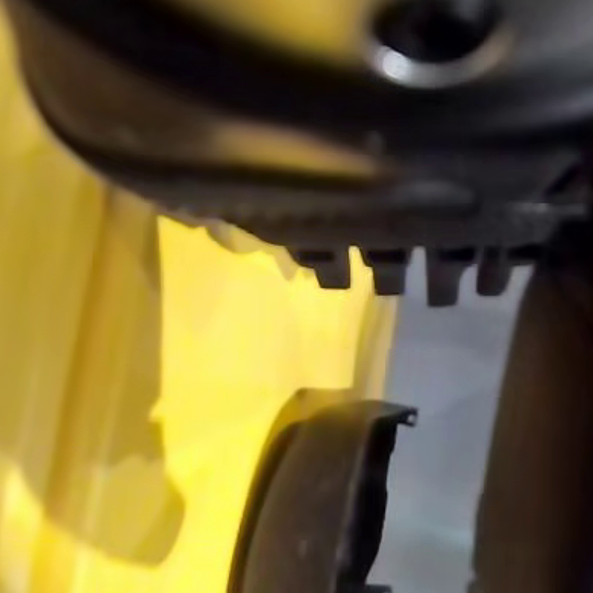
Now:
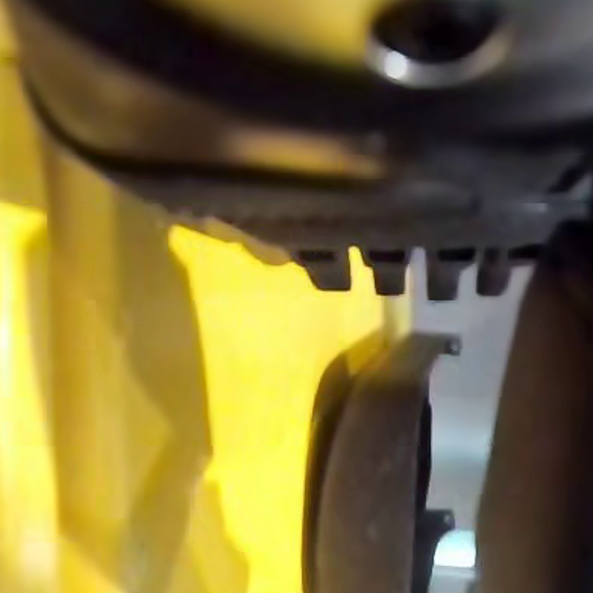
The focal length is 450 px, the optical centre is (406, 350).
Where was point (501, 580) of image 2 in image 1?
on the gripper
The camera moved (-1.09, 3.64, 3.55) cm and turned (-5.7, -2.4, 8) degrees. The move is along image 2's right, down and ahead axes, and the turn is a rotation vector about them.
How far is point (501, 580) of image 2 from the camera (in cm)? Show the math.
Match in image 1: it moves with the camera, so can't triangulate
Depth ~ 6.1 cm
